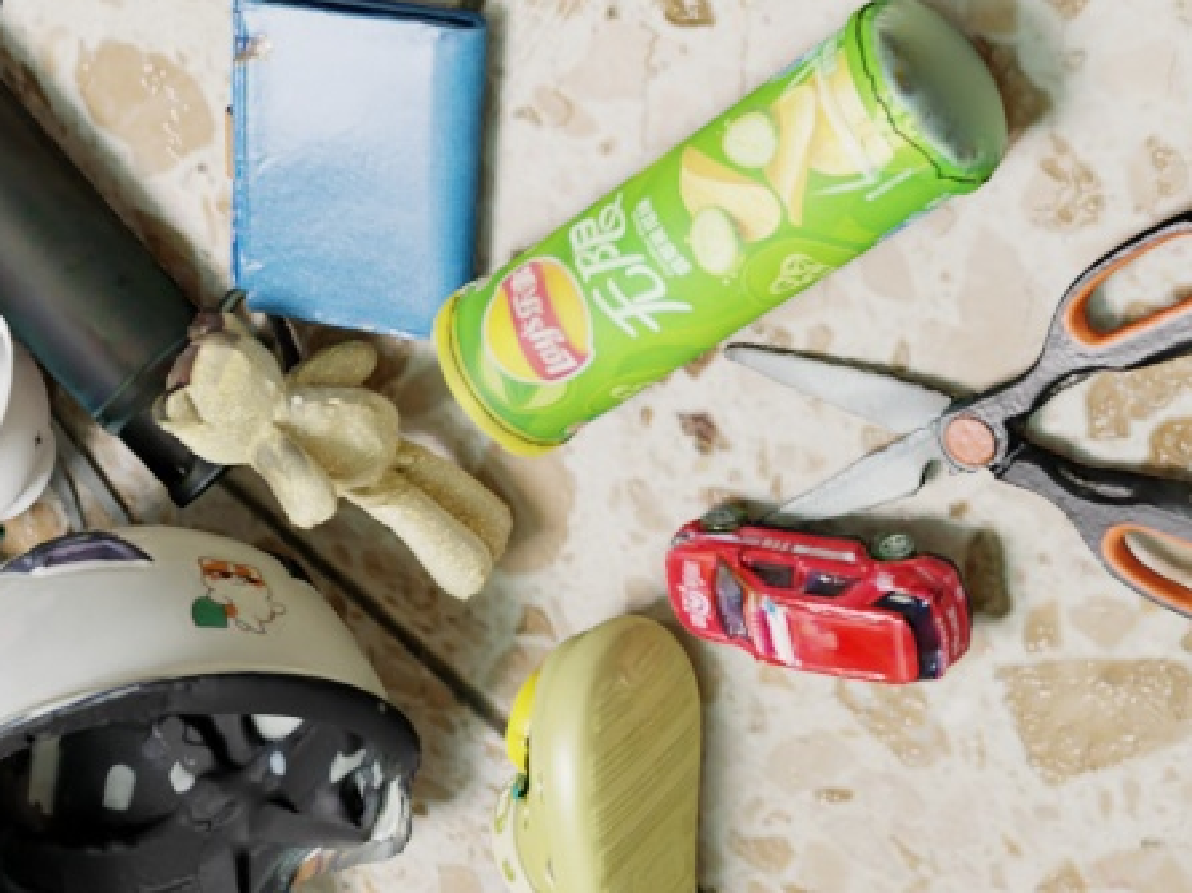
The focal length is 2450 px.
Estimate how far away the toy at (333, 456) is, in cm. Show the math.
Edges: (180, 357), (512, 529)
True size ≈ 14.8 cm
Apparent size = sqrt((512 - 180)^2 + (529 - 357)^2) = 374 px
Depth = focal length * true size / apparent size = 2450 * 14.8 / 374 = 97.0 cm
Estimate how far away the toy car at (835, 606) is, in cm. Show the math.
Edges: (666, 569), (970, 624)
True size ≈ 11.5 cm
Apparent size = sqrt((970 - 666)^2 + (624 - 569)^2) = 309 px
Depth = focal length * true size / apparent size = 2450 * 11.5 / 309 = 91.2 cm
